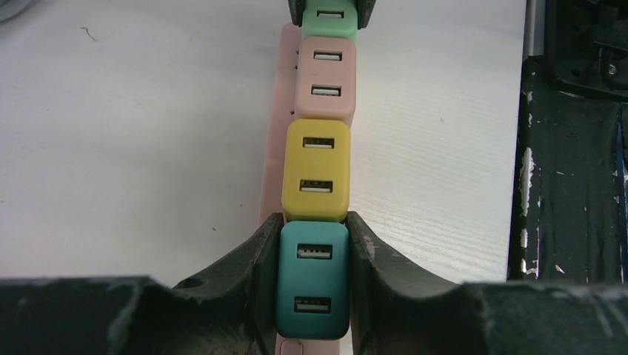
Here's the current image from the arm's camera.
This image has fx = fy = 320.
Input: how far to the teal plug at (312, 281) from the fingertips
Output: 1.7 inches
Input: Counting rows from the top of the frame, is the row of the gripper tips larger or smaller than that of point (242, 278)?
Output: smaller
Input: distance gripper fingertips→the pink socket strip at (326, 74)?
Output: 2.5 inches
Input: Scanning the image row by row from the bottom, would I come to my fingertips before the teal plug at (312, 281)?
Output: no
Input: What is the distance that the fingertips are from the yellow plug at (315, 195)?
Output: 1.3 inches
